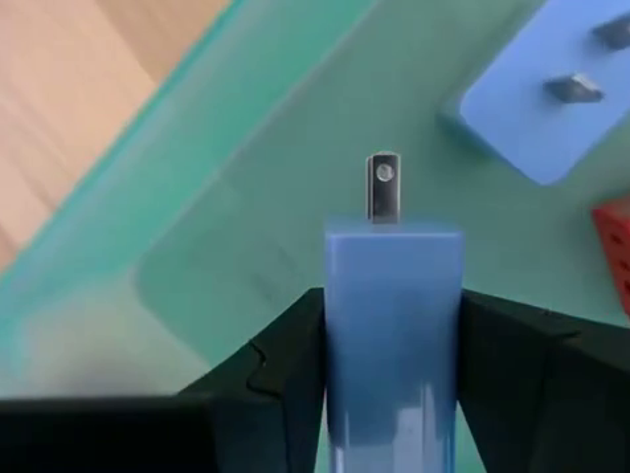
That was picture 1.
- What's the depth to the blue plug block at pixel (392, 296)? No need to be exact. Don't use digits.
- Eighty-one millimetres
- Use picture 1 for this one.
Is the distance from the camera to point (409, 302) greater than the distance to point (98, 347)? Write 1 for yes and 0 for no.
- 0
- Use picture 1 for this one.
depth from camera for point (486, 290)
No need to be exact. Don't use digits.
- One hundred fifty-two millimetres
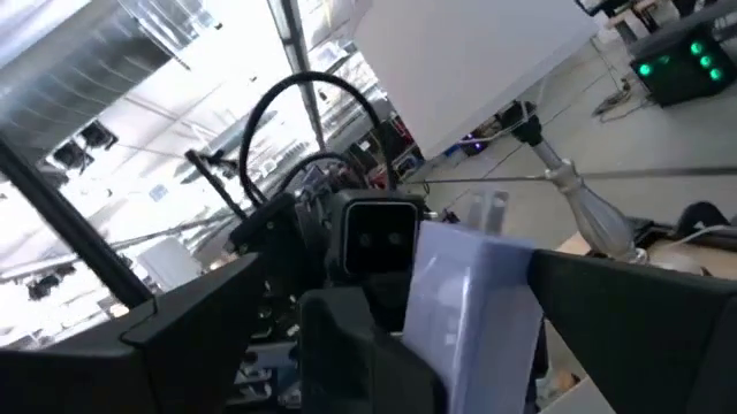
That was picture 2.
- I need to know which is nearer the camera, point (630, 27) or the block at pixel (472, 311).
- The block at pixel (472, 311)
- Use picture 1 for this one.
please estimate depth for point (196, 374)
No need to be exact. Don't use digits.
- One hundred eighty-six millimetres
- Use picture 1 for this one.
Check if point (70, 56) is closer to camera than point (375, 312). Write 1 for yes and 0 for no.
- 0
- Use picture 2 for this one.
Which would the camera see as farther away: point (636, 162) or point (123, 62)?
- Point (636, 162)
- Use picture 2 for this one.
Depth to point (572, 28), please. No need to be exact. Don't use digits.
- Three hundred fifty-eight millimetres
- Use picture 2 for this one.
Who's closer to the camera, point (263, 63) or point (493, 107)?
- Point (493, 107)
